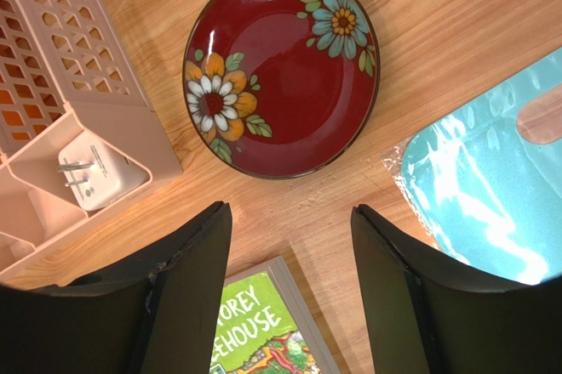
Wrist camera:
A puck slides from the dish rack located at <23, 206> horizontally toward the left border of the image. Will it go over the image's central vertical line?
Options: yes | no
Answer: no
After the wrist spins the camera 360 degrees about its viewing axis, where does the dish rack located at <23, 206> appear, left or right?
Options: left | right
Answer: left
In the camera view, is neither 'the gripper is left of the white plug' nor 'the white plug is right of the gripper' false?
Options: no | yes
Answer: no
